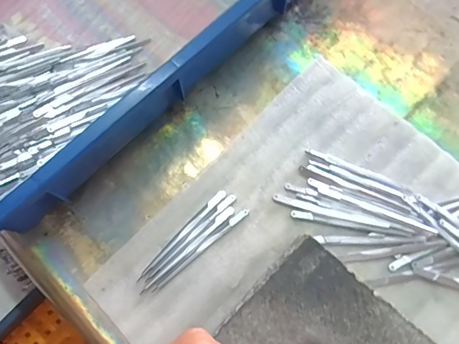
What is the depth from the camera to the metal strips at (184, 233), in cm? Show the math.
Edge pixels: (137, 280), (226, 191)
True size parallel to the image plane: about 11.4 cm
Size in pixels = sqrt((226 - 137)^2 + (280 - 191)^2) = 126 px
Focal length: about 400 px
Distance = focal length * true size / size in pixels = 400 * 11.4 / 126 = 36.2 cm
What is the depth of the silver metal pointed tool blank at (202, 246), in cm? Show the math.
Edge pixels: (152, 291), (248, 209)
True size parallel to the image plane: about 11.2 cm
Size in pixels = sqrt((248 - 152)^2 + (291 - 209)^2) = 126 px
Distance = focal length * true size / size in pixels = 400 * 11.2 / 126 = 35.6 cm
